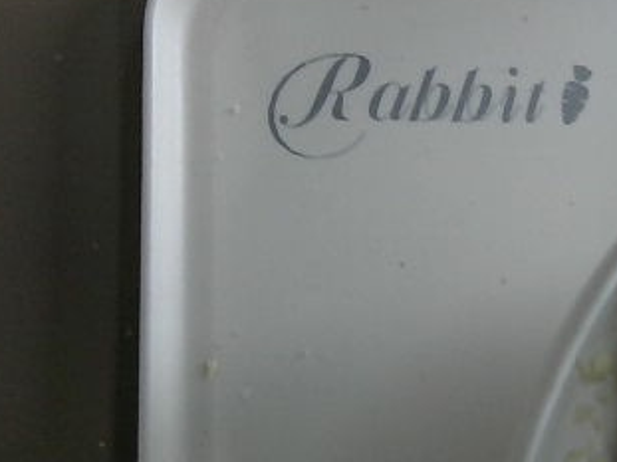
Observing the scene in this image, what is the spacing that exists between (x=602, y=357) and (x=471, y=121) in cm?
8.9

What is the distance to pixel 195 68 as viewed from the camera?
0.760 ft

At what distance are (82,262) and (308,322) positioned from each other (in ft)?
0.180

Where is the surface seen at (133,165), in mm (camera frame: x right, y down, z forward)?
(-42, -16, 230)

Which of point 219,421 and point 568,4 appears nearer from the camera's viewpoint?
point 219,421

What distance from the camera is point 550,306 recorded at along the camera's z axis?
0.235 m

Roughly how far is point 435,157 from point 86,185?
0.086 meters

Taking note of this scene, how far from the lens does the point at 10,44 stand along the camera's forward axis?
9.07 inches

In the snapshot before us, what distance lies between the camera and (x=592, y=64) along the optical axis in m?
0.244

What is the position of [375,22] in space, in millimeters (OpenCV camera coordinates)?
(18, -55, 239)

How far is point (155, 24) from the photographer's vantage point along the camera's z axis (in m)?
0.223

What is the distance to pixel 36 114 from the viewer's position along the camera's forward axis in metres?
0.229

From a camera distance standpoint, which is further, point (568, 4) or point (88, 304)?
point (568, 4)

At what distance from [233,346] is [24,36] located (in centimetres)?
9.1

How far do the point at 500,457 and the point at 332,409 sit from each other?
43 mm

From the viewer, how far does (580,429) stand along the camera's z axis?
0.167 m

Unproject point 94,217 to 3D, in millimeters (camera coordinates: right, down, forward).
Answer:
(-50, -4, 227)

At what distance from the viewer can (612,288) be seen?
0.546 ft

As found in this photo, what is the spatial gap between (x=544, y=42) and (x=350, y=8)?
5.4 centimetres

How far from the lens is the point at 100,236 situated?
0.227 metres
